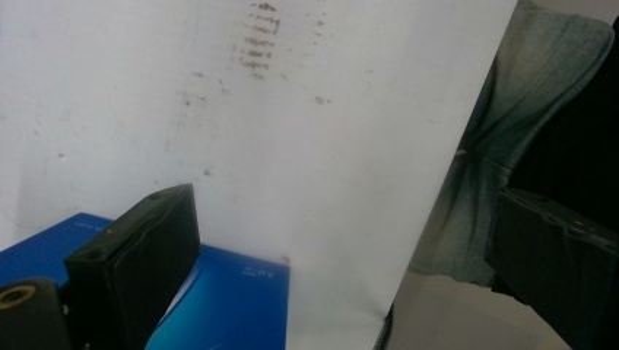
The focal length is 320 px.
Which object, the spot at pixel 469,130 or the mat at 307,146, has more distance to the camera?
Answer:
spot at pixel 469,130
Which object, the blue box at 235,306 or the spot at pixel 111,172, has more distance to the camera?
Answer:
spot at pixel 111,172
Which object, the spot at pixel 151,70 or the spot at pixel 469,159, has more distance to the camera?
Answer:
spot at pixel 469,159
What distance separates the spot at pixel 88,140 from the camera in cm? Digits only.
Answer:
33.3
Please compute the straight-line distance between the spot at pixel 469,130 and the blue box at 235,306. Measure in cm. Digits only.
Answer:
43.5
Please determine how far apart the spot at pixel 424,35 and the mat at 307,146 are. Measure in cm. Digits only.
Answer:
16.4
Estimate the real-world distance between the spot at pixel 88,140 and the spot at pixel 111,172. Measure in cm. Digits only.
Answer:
4.0
